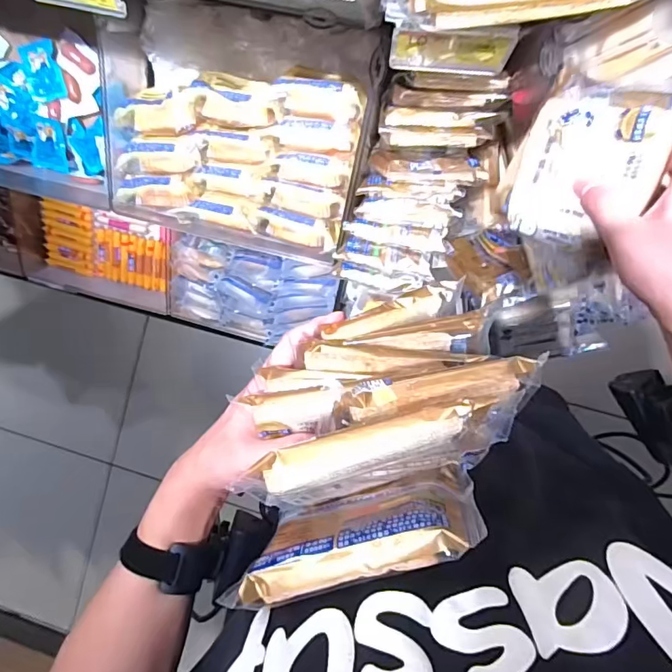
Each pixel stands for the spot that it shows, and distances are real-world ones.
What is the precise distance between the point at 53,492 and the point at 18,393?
34.6cm

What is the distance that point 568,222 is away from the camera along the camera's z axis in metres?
0.390

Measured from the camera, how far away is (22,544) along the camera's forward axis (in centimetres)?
149.3

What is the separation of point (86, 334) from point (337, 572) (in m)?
1.483

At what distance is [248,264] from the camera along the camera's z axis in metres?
0.782

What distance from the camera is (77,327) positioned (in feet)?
4.825

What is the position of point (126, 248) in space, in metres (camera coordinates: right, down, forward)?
(-0.391, -0.163, 0.853)

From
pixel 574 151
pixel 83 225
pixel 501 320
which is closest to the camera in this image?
pixel 574 151

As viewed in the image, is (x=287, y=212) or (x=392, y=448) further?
(x=287, y=212)

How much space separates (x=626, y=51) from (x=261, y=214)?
0.401 meters

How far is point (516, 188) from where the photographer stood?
1.343 feet

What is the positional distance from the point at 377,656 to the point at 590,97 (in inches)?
15.62

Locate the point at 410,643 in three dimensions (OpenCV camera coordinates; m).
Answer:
(0.033, 0.138, 0.220)

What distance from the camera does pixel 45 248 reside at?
34.44 inches

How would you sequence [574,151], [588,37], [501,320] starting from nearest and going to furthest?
[574,151] < [588,37] < [501,320]

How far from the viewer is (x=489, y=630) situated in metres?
0.220

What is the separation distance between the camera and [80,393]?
4.985 ft

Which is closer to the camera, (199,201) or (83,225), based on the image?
(199,201)

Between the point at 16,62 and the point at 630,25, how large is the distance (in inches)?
27.70

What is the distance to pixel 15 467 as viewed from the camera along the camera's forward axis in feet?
4.882

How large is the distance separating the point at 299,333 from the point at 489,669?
225mm

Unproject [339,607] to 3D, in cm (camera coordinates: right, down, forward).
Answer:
(0.1, 13.9, 24.8)

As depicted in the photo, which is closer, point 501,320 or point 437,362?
point 437,362
